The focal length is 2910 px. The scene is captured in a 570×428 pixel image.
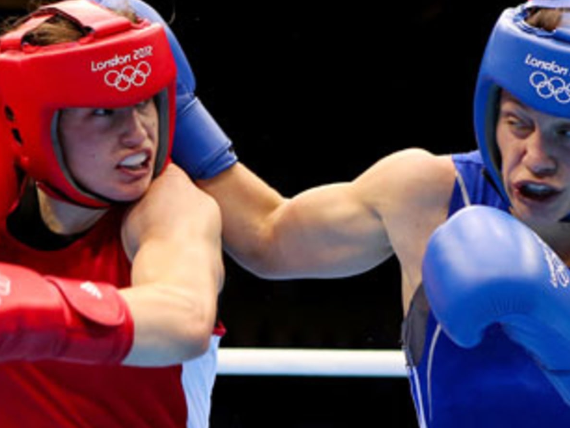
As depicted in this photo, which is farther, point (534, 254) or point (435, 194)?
point (435, 194)

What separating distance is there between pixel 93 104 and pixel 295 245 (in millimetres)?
843

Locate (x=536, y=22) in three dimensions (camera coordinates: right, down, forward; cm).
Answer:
(36, -28, 421)

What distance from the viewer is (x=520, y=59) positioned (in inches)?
159

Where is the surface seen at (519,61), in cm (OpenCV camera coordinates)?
(33, -21, 404)

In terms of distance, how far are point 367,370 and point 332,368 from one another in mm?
67

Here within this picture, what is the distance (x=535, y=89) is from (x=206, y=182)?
29.2 inches

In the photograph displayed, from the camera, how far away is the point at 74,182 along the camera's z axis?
3865 millimetres

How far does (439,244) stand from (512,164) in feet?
1.68

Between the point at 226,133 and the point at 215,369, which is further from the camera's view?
the point at 226,133

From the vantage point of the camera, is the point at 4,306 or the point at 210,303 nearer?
the point at 4,306

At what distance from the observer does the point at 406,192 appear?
436cm

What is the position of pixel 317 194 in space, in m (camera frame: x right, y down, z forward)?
(0.05, -0.03, 4.59)

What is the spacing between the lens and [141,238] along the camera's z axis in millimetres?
3840

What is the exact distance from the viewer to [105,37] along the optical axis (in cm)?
383

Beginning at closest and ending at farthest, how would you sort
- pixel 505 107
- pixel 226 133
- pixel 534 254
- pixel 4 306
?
pixel 4 306
pixel 534 254
pixel 505 107
pixel 226 133

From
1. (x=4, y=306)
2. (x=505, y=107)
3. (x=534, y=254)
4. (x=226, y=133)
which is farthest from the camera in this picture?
(x=226, y=133)

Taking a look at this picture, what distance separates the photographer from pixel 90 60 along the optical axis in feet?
12.3

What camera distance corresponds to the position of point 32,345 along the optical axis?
3.06 metres

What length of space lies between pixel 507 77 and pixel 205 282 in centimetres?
68

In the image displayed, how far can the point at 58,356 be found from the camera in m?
3.12

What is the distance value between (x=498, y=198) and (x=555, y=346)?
76cm

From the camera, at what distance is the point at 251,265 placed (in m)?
4.55
